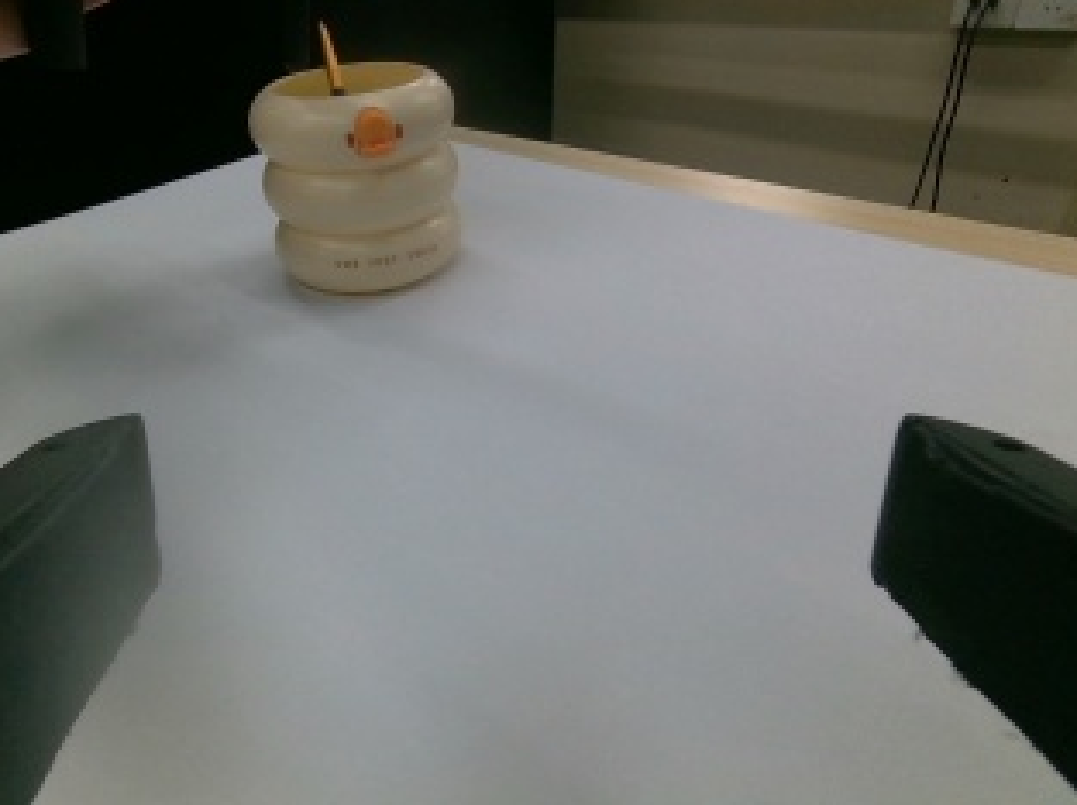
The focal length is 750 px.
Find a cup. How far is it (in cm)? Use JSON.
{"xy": [359, 153], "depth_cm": 33.9}
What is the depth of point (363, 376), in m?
0.32
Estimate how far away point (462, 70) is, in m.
1.24
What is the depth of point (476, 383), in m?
0.31
